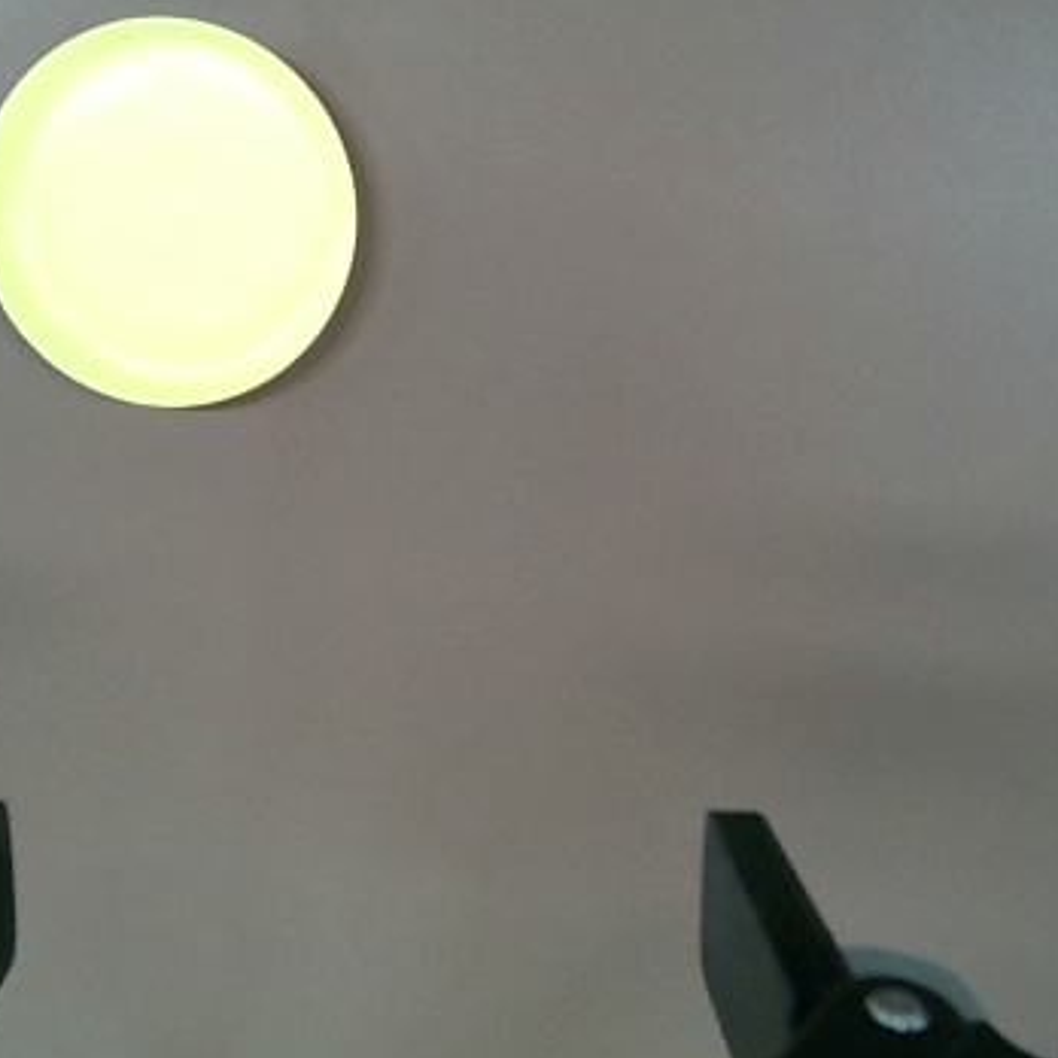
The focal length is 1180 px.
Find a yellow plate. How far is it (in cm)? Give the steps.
Position in the image: (168, 211)
Opposite edges: (167, 19), (167, 405)
Span in pixels = 405 - 19 = 386 px
Actual span ≈ 18.5 cm
Depth = focal length * actual span / span in pixels = 1180 * 18.5 / 386 = 56.6 cm
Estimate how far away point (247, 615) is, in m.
0.603
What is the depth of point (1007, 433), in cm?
56.8
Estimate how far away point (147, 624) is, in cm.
60.7
